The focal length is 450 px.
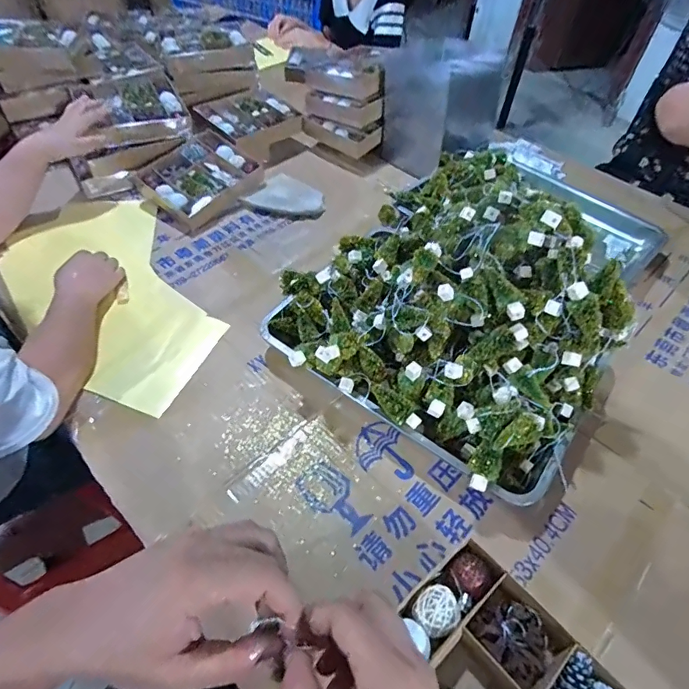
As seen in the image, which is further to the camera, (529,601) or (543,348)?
(543,348)

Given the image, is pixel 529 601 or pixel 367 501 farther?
pixel 367 501

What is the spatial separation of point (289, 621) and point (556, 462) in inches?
15.91

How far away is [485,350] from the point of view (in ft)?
1.81

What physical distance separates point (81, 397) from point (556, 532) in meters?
0.66

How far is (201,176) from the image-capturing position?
3.019 ft

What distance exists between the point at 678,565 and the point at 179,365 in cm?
68.6

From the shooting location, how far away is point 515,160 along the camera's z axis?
39.37 inches

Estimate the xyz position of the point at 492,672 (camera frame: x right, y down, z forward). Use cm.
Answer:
(12.4, 27.3, 37.5)

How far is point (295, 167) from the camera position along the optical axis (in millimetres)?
1098

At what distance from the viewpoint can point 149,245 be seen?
2.802 feet

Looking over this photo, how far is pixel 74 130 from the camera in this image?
85.9 centimetres

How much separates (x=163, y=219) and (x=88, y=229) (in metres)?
0.14

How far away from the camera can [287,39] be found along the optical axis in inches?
60.20

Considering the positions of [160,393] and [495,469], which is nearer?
[495,469]

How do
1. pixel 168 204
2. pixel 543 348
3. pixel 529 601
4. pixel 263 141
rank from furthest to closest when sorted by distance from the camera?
pixel 263 141, pixel 168 204, pixel 543 348, pixel 529 601

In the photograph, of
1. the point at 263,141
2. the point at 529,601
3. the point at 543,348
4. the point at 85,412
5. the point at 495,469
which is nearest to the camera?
the point at 529,601

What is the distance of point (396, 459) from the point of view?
1.961 feet

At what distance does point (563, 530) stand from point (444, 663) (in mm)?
244

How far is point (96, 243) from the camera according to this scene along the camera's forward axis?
833 mm

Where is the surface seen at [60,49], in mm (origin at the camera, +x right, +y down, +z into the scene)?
(-582, -605, 923)

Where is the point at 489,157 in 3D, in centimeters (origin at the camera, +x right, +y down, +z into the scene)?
(28.5, -36.8, 88.5)

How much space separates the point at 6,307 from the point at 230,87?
711mm
